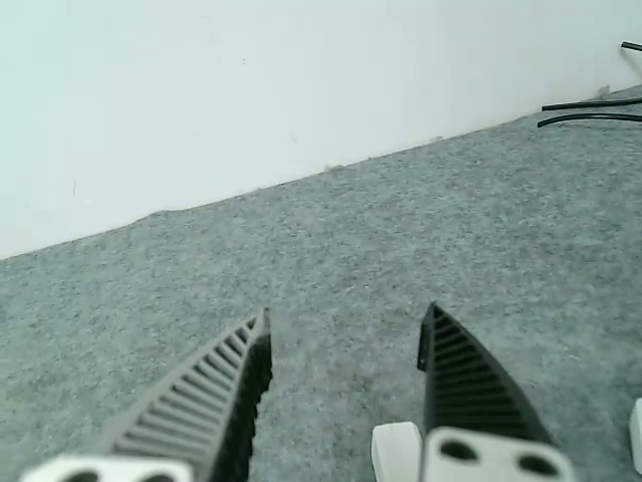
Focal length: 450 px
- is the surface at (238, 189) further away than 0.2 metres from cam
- yes
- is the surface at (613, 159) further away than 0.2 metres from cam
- yes
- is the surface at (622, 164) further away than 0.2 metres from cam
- yes
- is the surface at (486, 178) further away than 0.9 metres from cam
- no
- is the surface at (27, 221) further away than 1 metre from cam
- no
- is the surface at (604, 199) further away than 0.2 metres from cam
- yes
